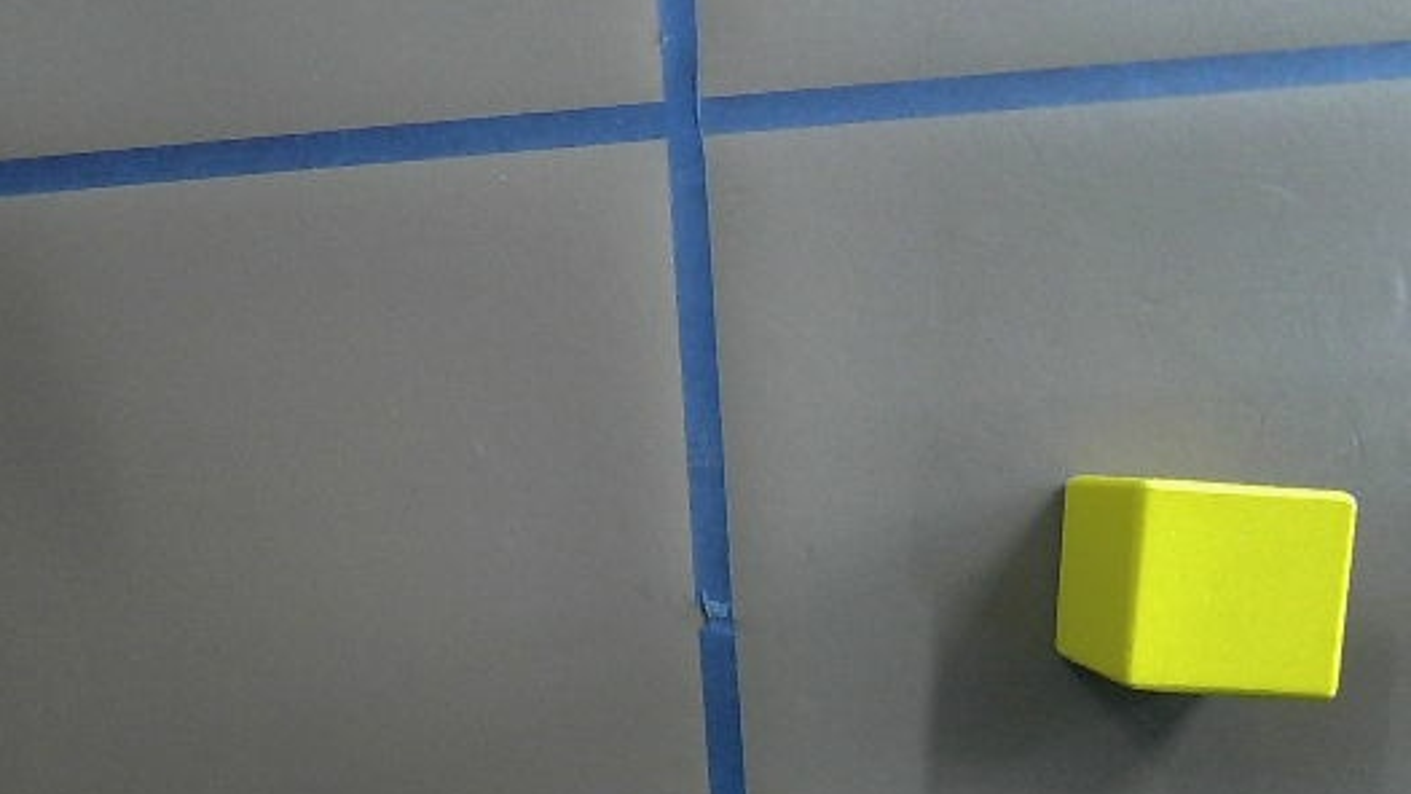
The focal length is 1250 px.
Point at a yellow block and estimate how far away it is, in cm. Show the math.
Location: (1200, 586)
Edges: (1196, 690), (1212, 484)
Apparent size = √((1212 − 1196)² + (690 − 484)²) = 207 px
True size ≈ 4.8 cm
Depth = focal length × true size ÷ apparent size = 1250 × 4.8 ÷ 207 = 29.0 cm
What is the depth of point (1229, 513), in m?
0.287
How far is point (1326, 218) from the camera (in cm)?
32.9
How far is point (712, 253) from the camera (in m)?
0.338
